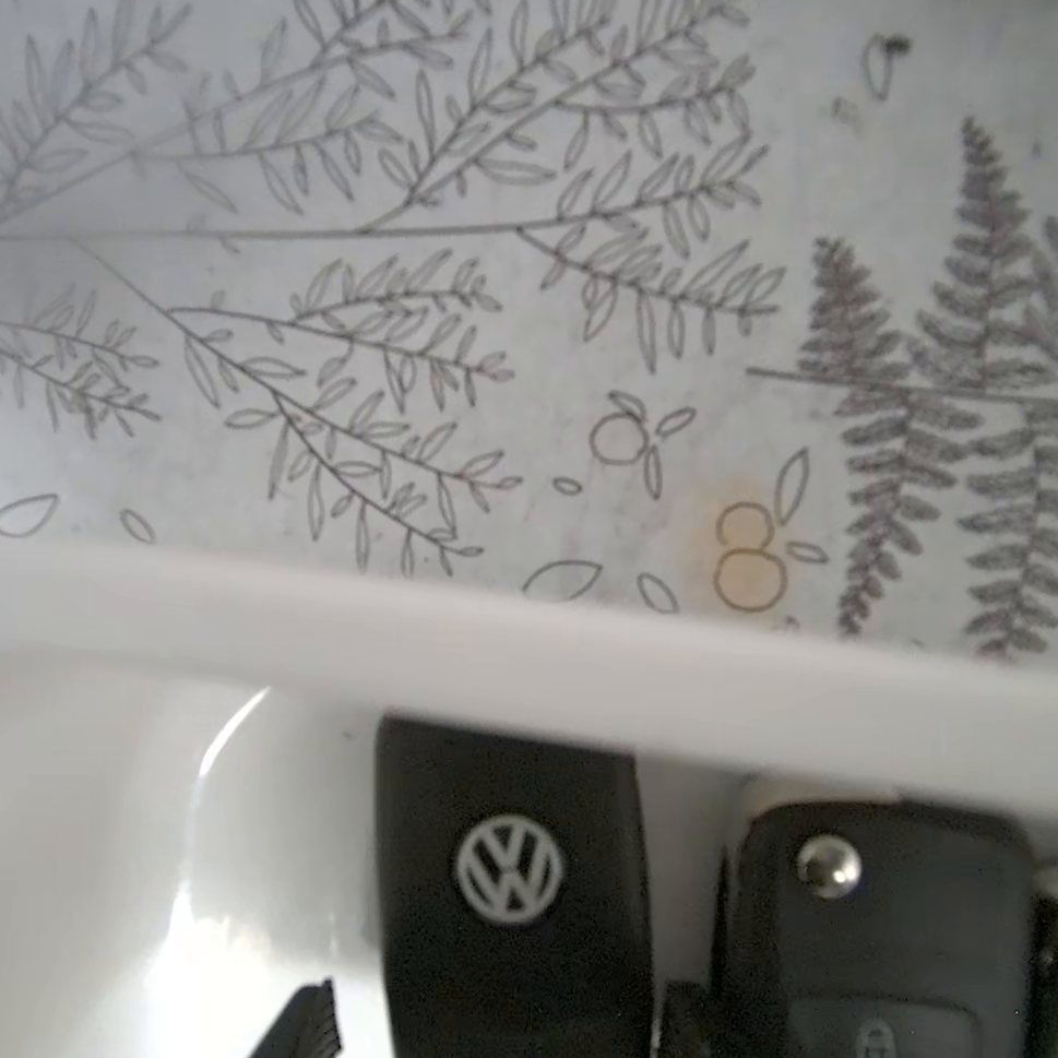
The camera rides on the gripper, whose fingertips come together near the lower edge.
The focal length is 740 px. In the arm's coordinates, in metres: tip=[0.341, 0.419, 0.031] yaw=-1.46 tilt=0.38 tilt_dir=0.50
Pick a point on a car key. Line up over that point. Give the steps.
Car key: pixel (514, 948)
Going straight down, the gripper lands at: (500, 1027)
Error right in the picture ≈ 0.003 m
Error up in the picture ≈ 0.014 m
Picture right, in the arm's axes = (cos(yaw), sin(yaw)) = (cos(-1.46), sin(-1.46)) = (0.111, -0.994)
Picture up, in the arm's axes = (-sin(yaw), cos(yaw)) = (0.994, 0.111)
Move = error right · picture right + error up · picture up = 0.003 · (0.111, -0.994) + 0.014 · (0.994, 0.111) = (0.014, -0.001) m
Target = tip + move = (0.341, 0.419) + (0.014, -0.001) = (0.355, 0.418) m
Length of the move = √(0.014² + (-0.001)²) = 0.014 m
Lined up to begin with (within 0.02 m)? 0.014 < 0.02, so yes
